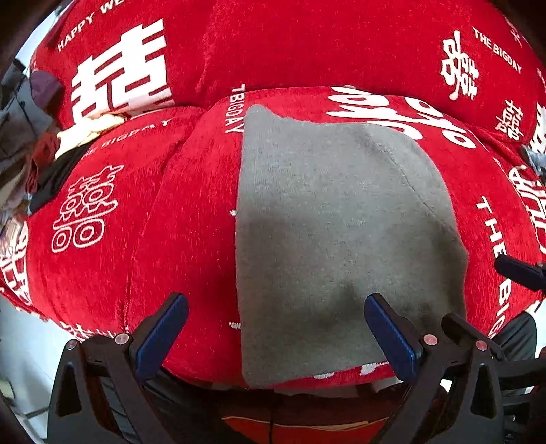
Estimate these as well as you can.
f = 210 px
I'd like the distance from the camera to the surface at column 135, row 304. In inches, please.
7.8 inches
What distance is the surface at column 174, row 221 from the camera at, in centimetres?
22.6 centimetres
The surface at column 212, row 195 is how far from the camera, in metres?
0.231 metres
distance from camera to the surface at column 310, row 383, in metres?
0.159 metres
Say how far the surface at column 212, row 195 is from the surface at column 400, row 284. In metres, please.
0.207 metres
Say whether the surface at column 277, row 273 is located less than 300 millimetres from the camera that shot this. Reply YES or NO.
YES
